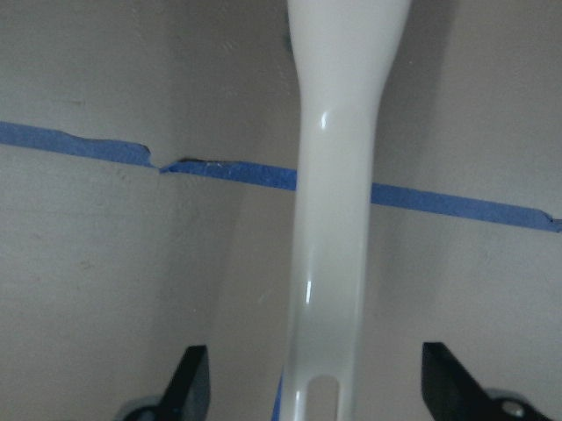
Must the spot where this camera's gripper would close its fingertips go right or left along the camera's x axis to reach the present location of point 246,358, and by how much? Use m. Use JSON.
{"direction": "left", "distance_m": 0.032}

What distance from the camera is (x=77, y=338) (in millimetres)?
214

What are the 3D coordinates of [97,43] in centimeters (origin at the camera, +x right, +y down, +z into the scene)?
(-7.6, -6.9, 16.7)

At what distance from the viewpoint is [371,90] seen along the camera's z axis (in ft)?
0.390

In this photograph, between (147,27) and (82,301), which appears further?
(82,301)

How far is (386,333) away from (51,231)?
17.6 cm

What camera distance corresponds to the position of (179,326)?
21.3 centimetres

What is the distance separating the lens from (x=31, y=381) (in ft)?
0.733

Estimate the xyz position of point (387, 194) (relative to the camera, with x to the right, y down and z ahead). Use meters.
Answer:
(0.049, -0.008, 0.190)

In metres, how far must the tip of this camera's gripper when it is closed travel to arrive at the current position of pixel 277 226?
0.063

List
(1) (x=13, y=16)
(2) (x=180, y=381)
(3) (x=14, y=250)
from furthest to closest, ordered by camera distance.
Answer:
1. (3) (x=14, y=250)
2. (1) (x=13, y=16)
3. (2) (x=180, y=381)

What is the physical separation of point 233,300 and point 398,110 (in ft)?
0.397

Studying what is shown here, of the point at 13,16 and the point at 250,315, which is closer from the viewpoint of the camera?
the point at 13,16

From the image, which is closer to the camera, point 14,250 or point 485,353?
point 14,250

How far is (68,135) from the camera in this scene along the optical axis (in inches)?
7.03

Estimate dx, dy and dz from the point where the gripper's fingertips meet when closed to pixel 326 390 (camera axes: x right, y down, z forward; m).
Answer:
(0.013, 0.043, 0.069)

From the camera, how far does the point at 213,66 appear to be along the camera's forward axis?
0.559 feet

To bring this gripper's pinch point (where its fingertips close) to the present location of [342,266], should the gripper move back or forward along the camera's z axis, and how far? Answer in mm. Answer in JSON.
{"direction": "back", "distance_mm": 37}

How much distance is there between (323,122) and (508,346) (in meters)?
0.182

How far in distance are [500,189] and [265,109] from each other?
11.6cm

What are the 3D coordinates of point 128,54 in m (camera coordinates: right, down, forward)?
(-0.064, -0.065, 0.168)

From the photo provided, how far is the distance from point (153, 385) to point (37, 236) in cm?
10.1

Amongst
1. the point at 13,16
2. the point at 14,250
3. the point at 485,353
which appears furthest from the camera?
the point at 485,353

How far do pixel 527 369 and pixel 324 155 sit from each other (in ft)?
0.641

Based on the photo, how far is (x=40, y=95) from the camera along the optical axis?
0.567 ft

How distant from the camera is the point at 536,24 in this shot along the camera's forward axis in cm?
16.7

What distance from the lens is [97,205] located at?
0.190 meters
